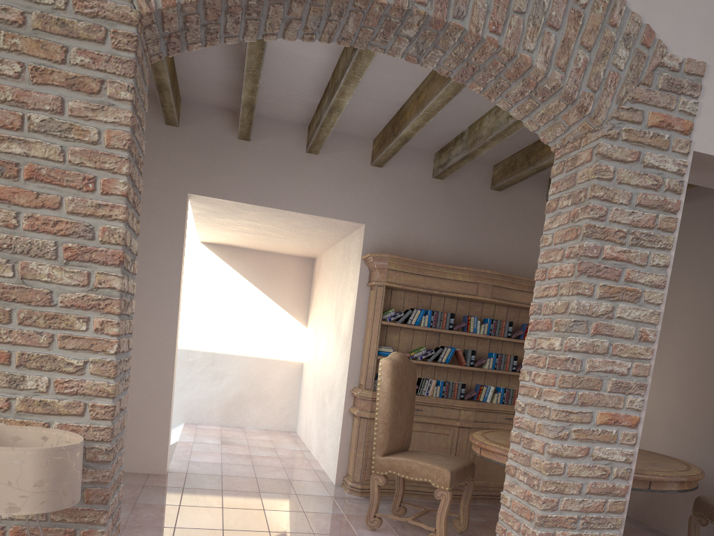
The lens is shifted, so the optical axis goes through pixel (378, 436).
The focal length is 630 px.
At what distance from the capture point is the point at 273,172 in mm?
5018

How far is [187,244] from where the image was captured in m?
7.67

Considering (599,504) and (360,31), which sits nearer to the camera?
(360,31)

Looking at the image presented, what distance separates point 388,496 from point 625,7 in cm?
376

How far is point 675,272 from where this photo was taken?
545cm

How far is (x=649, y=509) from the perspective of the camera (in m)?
5.53

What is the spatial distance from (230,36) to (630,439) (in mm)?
2353

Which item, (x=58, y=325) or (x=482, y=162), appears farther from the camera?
(x=482, y=162)

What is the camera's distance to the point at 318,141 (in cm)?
472

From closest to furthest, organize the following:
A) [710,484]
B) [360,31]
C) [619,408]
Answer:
[360,31] → [619,408] → [710,484]

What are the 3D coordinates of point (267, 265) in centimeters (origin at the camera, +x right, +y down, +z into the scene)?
(-139, -215, 793)

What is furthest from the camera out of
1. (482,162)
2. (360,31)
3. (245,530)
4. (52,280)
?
(482,162)

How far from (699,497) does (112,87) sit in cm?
403

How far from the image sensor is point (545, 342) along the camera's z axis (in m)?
2.86

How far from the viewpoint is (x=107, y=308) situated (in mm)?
2225

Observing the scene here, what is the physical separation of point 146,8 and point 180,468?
3.91 meters

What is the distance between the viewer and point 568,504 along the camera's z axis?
281 cm

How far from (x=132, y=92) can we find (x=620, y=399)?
224cm

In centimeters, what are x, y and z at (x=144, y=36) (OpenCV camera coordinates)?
(-83, -142, 224)

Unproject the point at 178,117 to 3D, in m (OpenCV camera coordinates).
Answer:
(-1.48, -2.36, 4.67)

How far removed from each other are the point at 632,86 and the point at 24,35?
7.32 feet

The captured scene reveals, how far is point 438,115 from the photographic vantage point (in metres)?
4.44

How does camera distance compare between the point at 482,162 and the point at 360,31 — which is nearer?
the point at 360,31
